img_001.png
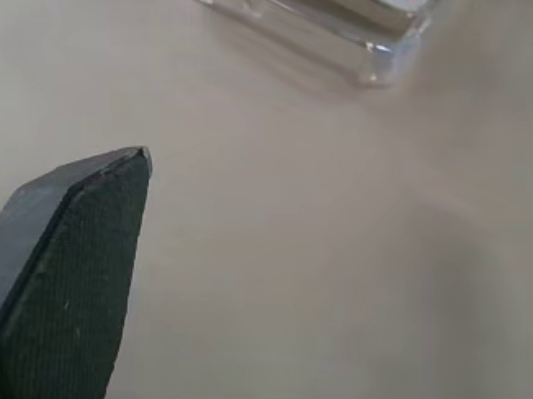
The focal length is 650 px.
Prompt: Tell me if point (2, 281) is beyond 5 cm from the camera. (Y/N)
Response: Y

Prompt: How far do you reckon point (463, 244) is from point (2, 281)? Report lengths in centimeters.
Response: 9.3 cm

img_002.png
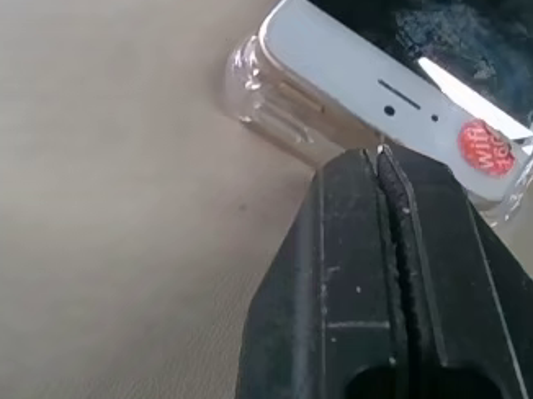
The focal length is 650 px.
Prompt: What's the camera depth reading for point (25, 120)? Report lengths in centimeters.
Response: 11.5 cm

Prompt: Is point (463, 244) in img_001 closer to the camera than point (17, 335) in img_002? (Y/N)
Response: N

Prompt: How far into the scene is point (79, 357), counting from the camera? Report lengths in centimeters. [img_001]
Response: 7.6 cm

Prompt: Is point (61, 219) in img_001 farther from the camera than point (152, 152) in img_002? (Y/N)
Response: N

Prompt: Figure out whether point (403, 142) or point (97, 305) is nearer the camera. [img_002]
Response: point (97, 305)

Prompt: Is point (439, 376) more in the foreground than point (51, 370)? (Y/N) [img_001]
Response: N

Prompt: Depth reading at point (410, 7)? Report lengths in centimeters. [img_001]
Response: 15.2 cm

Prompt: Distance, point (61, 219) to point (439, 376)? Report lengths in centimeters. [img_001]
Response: 7.1 cm

